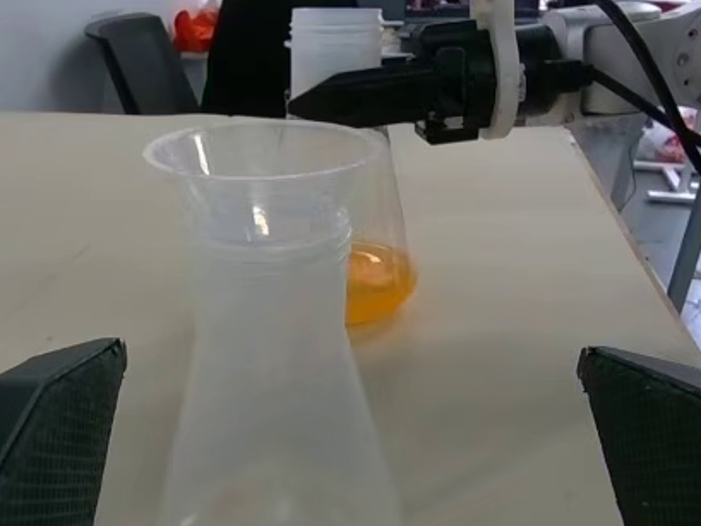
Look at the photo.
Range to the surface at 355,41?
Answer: 29.7 cm
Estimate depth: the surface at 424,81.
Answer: 30.0 cm
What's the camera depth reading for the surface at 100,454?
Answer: 8.6 cm
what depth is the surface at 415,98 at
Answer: 30.2 cm
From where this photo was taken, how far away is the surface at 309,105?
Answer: 29.8 cm
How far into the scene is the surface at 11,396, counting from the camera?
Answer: 6.9 cm
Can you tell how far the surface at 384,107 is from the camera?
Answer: 30.1 cm
